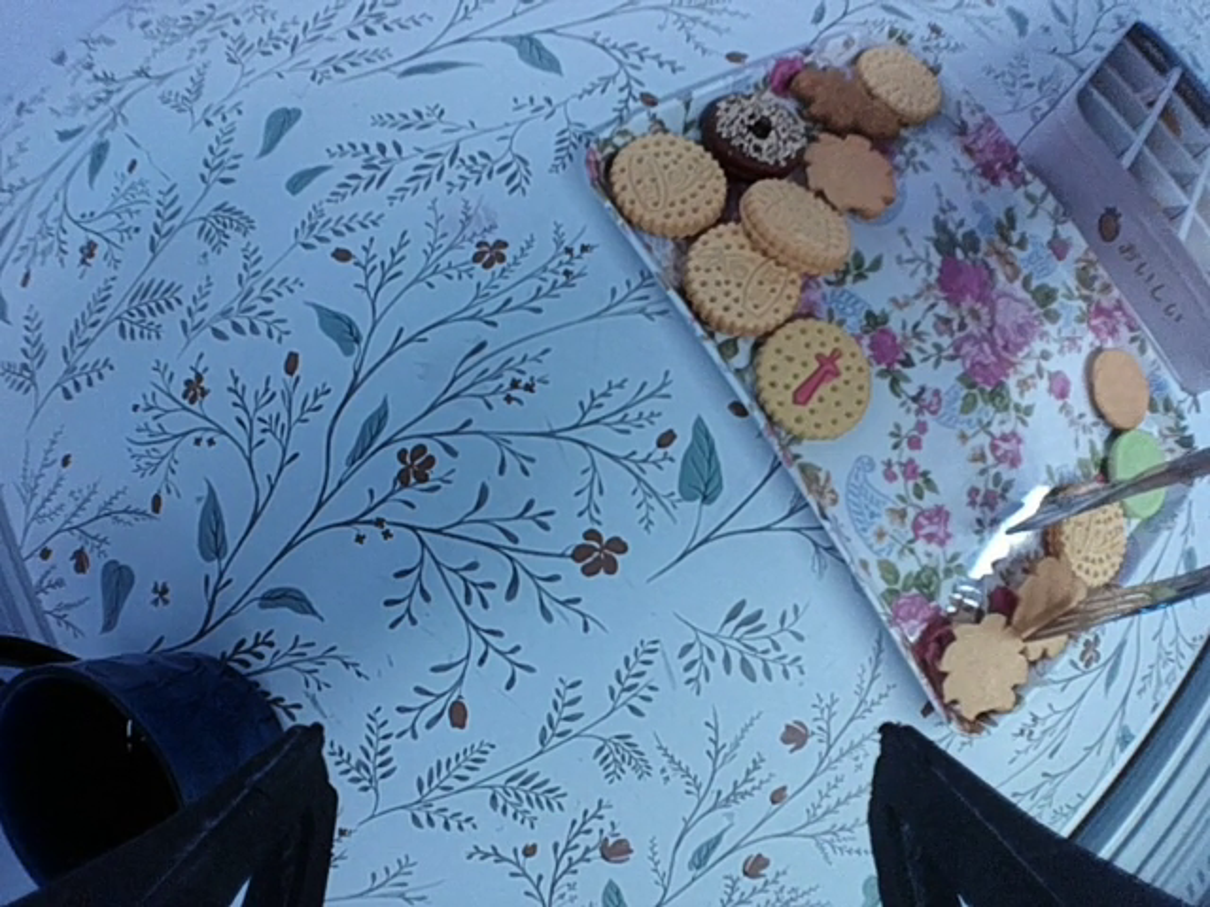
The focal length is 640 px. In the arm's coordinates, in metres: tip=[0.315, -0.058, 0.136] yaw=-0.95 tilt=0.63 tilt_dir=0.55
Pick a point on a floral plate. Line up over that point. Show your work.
Floral plate: pixel (976, 301)
Spot straight below the gripper: (582, 654)
Error right in the picture ≈ 0.178 m
Error up in the picture ≈ 0.144 m
Picture right, in the arm's axes = (cos(yaw), sin(yaw)) = (cos(-0.95), sin(-0.95)) = (0.582, -0.813)
Picture up, in the arm's axes = (-sin(yaw), cos(yaw)) = (0.813, 0.582)
Move = error right · picture right + error up · picture up = 0.178 · (0.582, -0.813) + 0.144 · (0.813, 0.582) = (0.221, -0.061) m
Goal = tip + move = (0.315, -0.058) + (0.221, -0.061) = (0.536, -0.119) m
Length of the move = √(0.221² + (-0.061)²) = 0.229 m
Lined up before moving (within 0.02 m)? 0.229 ≥ 0.02, so no
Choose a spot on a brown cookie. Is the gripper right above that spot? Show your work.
Brown cookie: pixel (855, 178)
Spot straight below the gripper: (582, 654)
Error right in the picture ≈ 0.116 m
Error up in the picture ≈ 0.193 m
Picture right, in the arm's axes = (cos(yaw), sin(yaw)) = (cos(-0.95), sin(-0.95)) = (0.582, -0.813)
Picture up, in the arm's axes = (-sin(yaw), cos(yaw)) = (0.813, 0.582)
Move = error right · picture right + error up · picture up = 0.116 · (0.582, -0.813) + 0.193 · (0.813, 0.582) = (0.224, 0.018) m
Goal = tip + move = (0.315, -0.058) + (0.224, 0.018) = (0.539, -0.040) m
Length of the move = √(0.224² + 0.018²) = 0.225 m
Lined up (within 0.02 m)? 0.225 ≥ 0.02, so no
